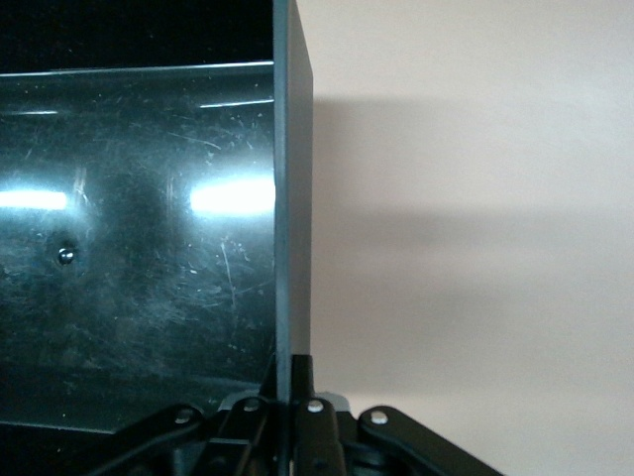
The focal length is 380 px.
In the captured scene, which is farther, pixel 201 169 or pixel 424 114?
pixel 424 114

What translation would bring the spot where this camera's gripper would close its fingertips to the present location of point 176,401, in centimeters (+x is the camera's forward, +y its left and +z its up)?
(6.4, 7.4, -3.7)

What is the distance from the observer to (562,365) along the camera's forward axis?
35.7cm

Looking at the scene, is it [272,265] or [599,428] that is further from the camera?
[599,428]

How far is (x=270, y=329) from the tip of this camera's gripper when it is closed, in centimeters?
5.8

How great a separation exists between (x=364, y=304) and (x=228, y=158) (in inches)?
7.61

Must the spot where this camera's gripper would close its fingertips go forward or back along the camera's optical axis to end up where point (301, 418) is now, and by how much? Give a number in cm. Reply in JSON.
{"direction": "back", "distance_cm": 5.2}

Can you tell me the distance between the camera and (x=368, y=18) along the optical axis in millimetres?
304

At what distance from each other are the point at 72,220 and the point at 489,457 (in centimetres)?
41.6

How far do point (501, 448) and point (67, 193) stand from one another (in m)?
0.428

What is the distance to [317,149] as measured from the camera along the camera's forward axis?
12.71 inches

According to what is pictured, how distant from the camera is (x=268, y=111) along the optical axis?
0.680 ft

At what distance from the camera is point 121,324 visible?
0.226 m

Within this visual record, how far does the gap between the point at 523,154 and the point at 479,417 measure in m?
0.249

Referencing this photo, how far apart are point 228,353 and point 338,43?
249mm

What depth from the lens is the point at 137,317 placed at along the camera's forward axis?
225mm

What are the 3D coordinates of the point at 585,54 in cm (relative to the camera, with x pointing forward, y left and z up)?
(30.8, -21.6, 15.0)

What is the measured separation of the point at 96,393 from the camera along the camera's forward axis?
229 millimetres

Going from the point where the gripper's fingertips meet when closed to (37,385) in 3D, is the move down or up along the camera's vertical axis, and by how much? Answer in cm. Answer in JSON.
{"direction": "down", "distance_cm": 3.0}

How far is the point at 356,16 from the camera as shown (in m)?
0.304

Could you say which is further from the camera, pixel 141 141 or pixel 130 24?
pixel 141 141

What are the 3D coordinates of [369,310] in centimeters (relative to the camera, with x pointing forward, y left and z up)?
(34.8, -4.5, -6.5)

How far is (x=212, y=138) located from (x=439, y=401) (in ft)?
1.025

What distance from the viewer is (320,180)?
1.075 ft

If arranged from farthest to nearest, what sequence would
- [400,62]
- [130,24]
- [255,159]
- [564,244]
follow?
1. [564,244]
2. [400,62]
3. [255,159]
4. [130,24]

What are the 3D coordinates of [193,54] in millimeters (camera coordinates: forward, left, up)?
(198, 66, 97)

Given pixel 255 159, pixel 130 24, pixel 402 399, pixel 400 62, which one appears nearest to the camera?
pixel 130 24
